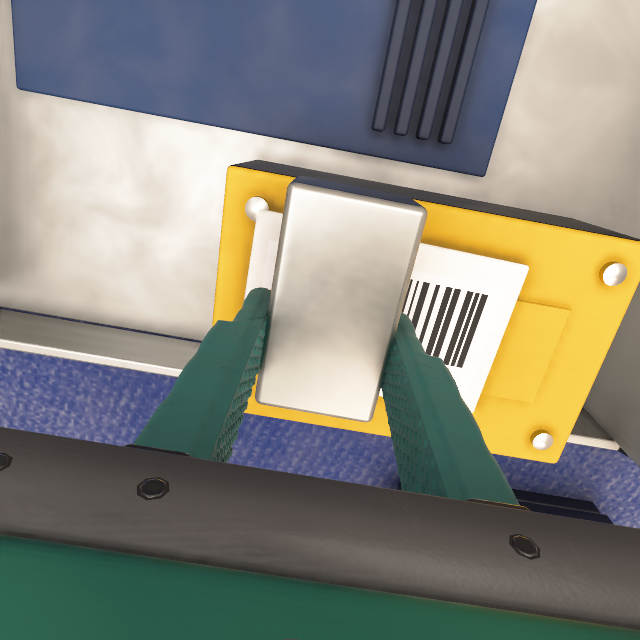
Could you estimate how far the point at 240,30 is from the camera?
0.264 meters

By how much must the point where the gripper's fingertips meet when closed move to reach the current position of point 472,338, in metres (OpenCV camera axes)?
(0.079, 0.008, 0.034)

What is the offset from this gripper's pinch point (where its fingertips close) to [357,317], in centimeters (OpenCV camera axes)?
(1.1, -0.3, -3.9)

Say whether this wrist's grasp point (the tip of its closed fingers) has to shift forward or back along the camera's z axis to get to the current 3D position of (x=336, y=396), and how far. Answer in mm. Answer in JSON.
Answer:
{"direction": "back", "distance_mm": 26}

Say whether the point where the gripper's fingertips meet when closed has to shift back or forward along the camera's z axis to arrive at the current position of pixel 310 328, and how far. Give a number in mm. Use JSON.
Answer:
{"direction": "back", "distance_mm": 37}

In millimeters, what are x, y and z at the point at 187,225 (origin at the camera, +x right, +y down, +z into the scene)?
(-93, -66, 316)

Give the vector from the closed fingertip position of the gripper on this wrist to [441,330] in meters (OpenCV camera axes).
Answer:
(0.062, 0.004, 0.032)

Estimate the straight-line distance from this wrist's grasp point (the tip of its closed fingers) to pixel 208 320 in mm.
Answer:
160

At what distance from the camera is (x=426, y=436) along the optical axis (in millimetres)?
116

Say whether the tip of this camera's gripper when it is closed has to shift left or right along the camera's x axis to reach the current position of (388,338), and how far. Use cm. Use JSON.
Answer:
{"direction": "right", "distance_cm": 2.3}

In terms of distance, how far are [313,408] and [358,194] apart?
86 mm

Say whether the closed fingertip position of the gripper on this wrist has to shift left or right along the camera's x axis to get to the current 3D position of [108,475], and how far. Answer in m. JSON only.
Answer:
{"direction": "left", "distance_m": 0.036}

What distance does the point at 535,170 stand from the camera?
11.68 inches

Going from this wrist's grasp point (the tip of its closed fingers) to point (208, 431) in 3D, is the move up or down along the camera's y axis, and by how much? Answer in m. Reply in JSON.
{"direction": "down", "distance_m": 0.023}

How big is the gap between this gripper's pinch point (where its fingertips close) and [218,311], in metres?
0.070

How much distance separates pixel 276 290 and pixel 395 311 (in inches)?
1.77

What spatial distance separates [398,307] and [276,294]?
4.6 cm

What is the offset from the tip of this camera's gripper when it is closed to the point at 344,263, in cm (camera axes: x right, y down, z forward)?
(0.6, -2.2, -4.6)

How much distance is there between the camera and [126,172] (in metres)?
0.304

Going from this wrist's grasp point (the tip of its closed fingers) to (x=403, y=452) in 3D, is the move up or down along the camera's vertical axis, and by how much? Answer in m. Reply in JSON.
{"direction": "down", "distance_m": 0.038}
